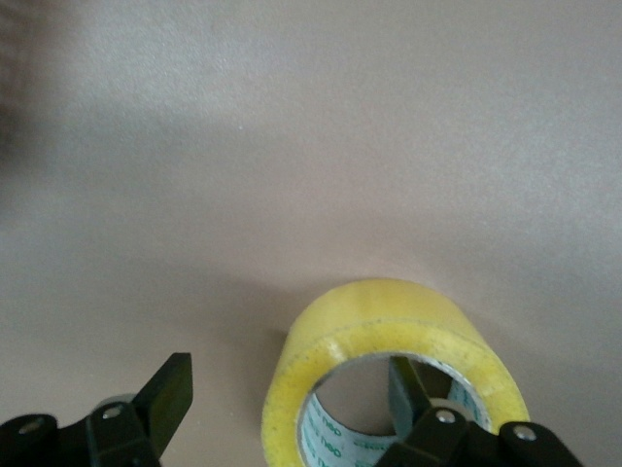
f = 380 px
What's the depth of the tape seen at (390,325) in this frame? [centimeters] I'd estimate 13.9cm.
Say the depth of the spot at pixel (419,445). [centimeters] About 9.6cm.
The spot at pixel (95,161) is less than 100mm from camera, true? nope
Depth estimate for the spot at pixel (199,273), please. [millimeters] Estimated at 197mm.
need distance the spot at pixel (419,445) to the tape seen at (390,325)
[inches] approx 1.9in
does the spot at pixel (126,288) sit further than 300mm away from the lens nope
